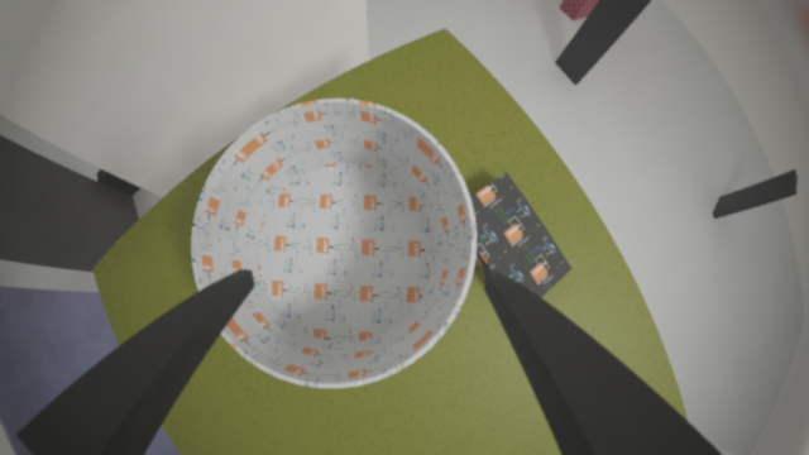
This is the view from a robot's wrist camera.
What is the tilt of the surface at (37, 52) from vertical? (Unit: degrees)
0 degrees

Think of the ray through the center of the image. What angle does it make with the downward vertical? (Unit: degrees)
11 degrees

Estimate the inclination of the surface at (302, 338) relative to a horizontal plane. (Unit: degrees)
81 degrees

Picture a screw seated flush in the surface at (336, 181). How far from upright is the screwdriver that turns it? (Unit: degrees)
0 degrees

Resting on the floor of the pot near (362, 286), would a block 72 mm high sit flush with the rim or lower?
Yep

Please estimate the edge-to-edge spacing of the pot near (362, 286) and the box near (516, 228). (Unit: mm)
13 mm

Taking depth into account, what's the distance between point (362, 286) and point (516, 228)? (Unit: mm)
194 mm

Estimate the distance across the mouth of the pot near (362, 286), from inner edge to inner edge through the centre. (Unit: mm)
241 mm

